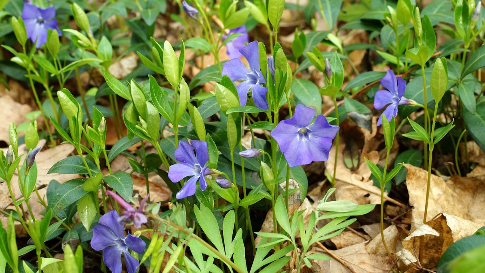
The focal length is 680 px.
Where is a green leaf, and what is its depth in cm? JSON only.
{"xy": [72, 166], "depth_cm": 51.7}
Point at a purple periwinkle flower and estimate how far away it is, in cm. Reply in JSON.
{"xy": [248, 76], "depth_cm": 50.7}
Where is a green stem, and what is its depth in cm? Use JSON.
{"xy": [429, 162], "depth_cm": 49.6}
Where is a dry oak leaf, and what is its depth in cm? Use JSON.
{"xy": [355, 261], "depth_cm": 52.8}
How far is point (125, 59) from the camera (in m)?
0.87
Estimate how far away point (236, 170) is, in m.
0.54
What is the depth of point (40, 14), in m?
0.76
